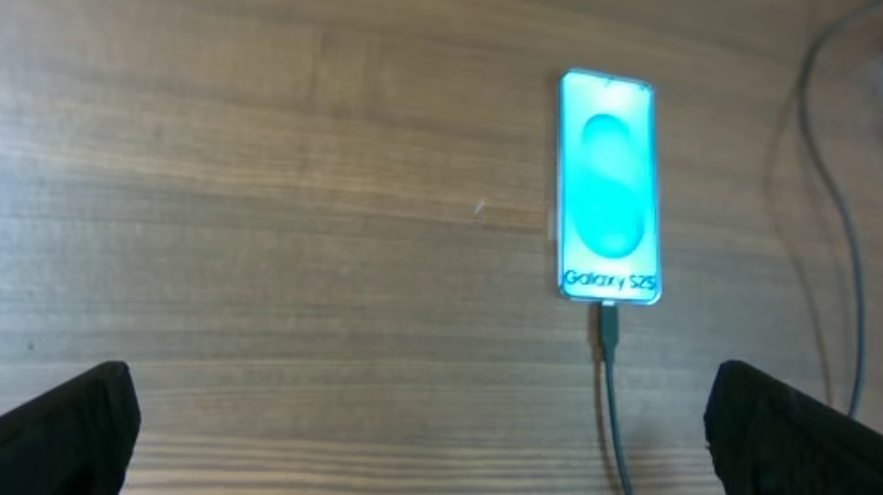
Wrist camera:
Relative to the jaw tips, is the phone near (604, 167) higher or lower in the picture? higher
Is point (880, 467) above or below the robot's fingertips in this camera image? below
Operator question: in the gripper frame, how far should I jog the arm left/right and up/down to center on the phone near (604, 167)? 11.4 centimeters to the right, then 8.4 centimeters down
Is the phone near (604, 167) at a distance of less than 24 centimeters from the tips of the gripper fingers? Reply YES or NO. NO
